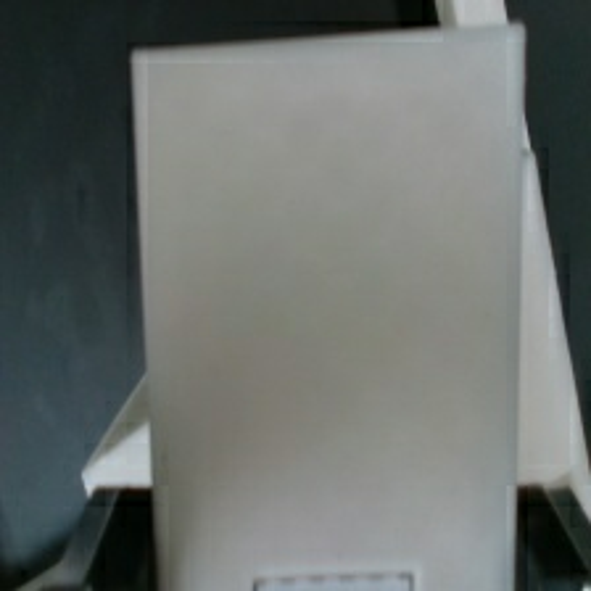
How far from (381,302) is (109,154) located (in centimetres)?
21.0

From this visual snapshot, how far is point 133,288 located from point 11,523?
131 mm

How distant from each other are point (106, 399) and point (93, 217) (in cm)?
6.3

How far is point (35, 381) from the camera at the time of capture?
10.27 inches

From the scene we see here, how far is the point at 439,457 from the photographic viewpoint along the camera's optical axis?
0.075 metres

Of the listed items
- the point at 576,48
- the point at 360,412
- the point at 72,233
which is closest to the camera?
the point at 360,412

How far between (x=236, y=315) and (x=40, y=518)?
269 mm

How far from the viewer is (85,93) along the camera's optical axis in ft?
0.768

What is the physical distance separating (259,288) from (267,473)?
0.062ft

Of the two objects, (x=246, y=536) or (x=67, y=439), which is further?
(x=67, y=439)

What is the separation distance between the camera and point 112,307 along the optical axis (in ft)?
0.819

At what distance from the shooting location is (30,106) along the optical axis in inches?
9.38

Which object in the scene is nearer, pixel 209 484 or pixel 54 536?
pixel 209 484

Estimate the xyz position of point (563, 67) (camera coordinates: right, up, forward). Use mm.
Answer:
(132, 63, 209)

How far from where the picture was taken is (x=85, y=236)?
0.245 metres

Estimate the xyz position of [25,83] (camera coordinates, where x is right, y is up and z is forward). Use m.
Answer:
(-0.156, 0.066, 0.237)

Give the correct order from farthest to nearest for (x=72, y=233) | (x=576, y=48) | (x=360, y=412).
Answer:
(x=72, y=233) → (x=576, y=48) → (x=360, y=412)

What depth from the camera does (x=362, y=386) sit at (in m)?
0.074

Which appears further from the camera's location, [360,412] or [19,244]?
[19,244]

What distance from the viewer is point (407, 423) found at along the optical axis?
7.4 cm

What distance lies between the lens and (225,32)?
22.2cm

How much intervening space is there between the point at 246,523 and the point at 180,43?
188 mm

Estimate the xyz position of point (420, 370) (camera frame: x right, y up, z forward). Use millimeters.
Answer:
(21, -8, 73)
